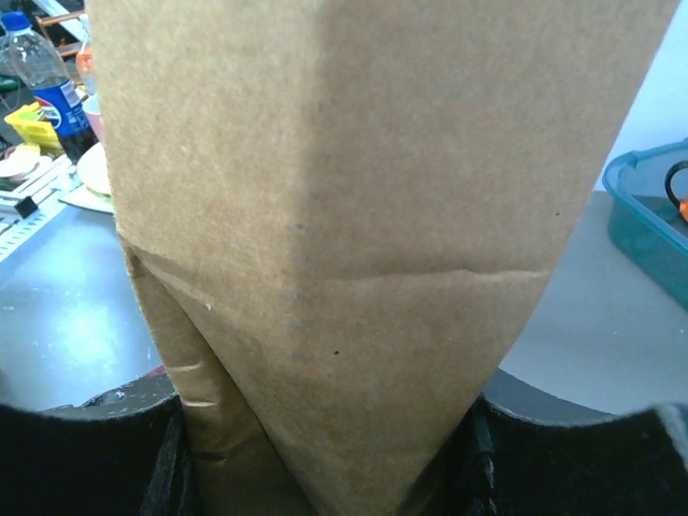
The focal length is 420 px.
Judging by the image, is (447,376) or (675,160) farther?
(675,160)

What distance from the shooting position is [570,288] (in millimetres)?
488

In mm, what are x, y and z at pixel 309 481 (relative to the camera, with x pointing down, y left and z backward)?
(41, 7, -79)

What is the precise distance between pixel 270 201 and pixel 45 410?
0.105 feet

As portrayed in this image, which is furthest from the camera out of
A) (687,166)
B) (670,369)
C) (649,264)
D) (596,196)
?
(596,196)

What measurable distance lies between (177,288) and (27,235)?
697mm

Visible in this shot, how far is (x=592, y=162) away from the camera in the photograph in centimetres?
5.9

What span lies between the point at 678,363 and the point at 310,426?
48.6 centimetres

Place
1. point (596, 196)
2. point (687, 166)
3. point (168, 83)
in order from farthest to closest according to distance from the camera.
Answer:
point (596, 196)
point (687, 166)
point (168, 83)

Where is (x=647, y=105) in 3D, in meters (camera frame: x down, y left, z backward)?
(-0.209, -0.408, -0.559)

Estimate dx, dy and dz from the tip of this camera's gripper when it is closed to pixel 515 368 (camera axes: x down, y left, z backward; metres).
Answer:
(0.087, -0.176, -0.272)

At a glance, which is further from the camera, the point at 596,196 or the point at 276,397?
the point at 596,196

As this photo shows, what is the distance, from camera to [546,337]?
44.3cm

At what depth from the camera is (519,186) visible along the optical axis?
0.189ft

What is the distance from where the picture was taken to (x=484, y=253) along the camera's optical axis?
0.199 feet

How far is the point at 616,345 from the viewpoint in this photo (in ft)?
1.413

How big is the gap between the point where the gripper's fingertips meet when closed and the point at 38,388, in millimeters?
435

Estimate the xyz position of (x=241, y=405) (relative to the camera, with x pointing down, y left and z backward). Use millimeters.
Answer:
(24, 17, -70)

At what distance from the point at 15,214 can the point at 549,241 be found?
2.558 ft

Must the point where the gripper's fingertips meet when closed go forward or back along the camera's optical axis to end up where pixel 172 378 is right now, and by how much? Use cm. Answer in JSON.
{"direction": "back", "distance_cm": 7.0}

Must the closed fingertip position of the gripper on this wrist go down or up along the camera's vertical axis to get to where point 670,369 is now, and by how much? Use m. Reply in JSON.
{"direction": "down", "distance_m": 0.086}

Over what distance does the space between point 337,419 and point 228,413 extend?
17 millimetres

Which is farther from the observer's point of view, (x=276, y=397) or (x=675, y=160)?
(x=675, y=160)

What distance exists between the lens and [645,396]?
391 mm

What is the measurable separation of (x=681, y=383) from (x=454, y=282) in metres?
0.468

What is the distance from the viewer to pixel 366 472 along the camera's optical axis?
0.245ft

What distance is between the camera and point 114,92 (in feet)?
0.199
